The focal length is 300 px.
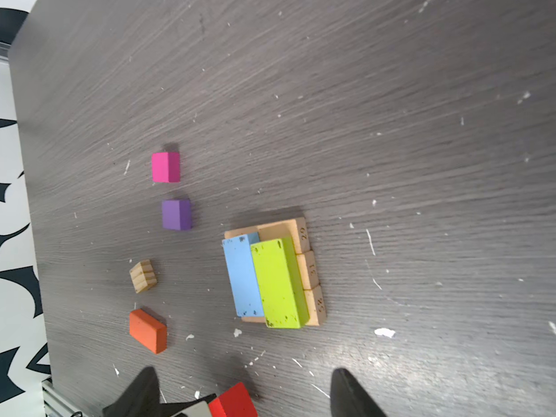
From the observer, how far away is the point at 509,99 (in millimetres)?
166

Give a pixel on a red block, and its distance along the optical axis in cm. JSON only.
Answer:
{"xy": [235, 406], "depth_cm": 25.1}

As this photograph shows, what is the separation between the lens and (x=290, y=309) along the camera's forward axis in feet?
0.70

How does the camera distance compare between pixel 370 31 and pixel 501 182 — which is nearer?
pixel 501 182

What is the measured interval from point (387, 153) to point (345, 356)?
0.14m

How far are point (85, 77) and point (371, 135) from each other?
0.43 meters

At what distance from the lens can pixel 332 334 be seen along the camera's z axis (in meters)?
0.23

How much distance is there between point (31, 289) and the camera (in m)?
0.64

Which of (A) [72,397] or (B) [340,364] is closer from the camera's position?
(B) [340,364]

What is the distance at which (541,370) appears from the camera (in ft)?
0.55

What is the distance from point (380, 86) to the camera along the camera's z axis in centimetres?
19.9

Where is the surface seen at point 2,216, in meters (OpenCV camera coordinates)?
(-0.626, 0.017, 0.612)

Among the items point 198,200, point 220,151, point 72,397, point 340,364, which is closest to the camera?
point 340,364

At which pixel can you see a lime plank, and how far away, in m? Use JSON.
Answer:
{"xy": [278, 281], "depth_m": 0.217}

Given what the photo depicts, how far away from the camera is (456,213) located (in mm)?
182

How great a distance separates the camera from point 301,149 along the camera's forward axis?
0.23 meters

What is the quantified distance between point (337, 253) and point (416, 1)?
0.15 m

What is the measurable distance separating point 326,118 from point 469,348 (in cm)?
15.8

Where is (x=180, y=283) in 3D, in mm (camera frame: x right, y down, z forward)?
(-111, 79, 327)
